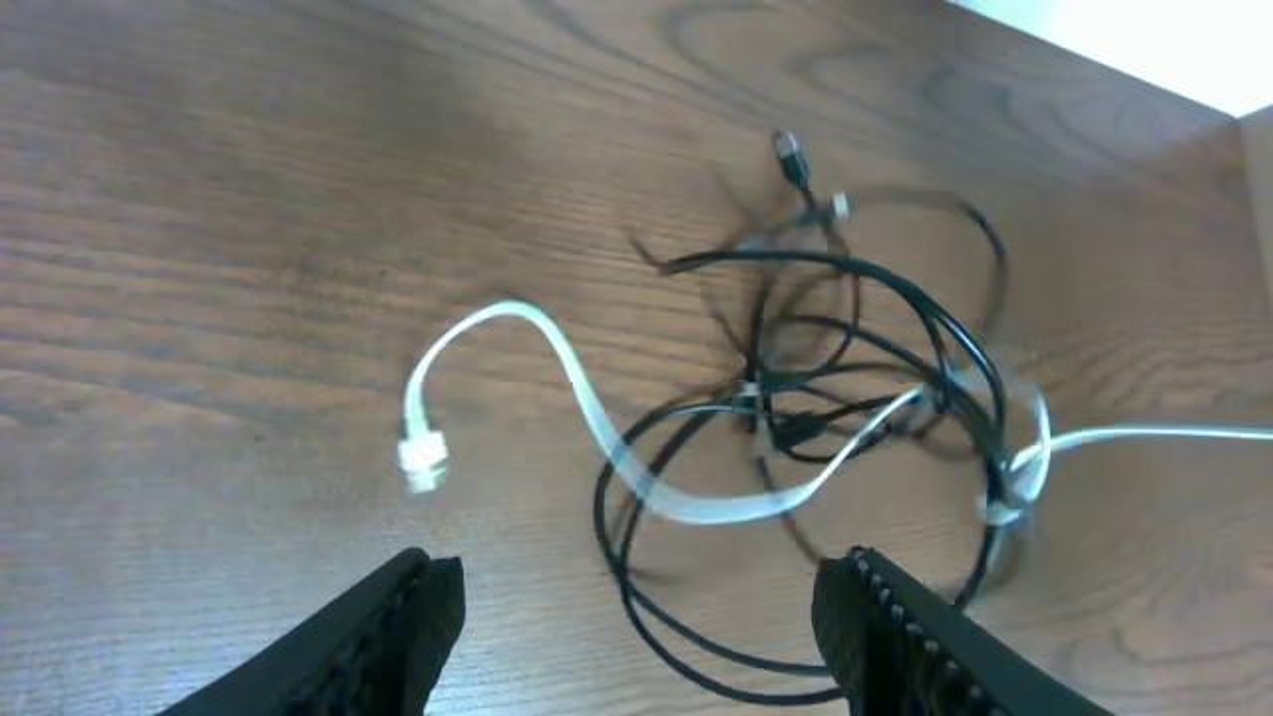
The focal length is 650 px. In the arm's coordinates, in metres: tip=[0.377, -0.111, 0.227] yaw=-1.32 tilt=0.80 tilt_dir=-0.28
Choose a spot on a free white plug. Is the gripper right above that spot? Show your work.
Free white plug: at (424, 460)
Going straight down, the gripper lands at: (404, 521)
Gap right in the image: about 0.007 m
Gap up in the image: about 0.028 m
Image right, in the arm's axes = (cos(yaw), sin(yaw)) = (cos(-1.32), sin(-1.32)) = (0.248, -0.969)
Image up, in the arm's axes = (-sin(yaw), cos(yaw)) = (0.969, 0.248)
Move = gap right * image right + gap up * image up = 0.007 * (0.248, -0.969) + 0.028 * (0.969, 0.248) = (0.029, 0.000) m
New position = tip + move = (0.377, -0.111) + (0.029, 0.000) = (0.406, -0.111) m
Distance to move = sqrt(0.029^2 + 0.000^2) = 0.029 m
Lined up (within 0.02 m)? 0.029 >= 0.02, so no
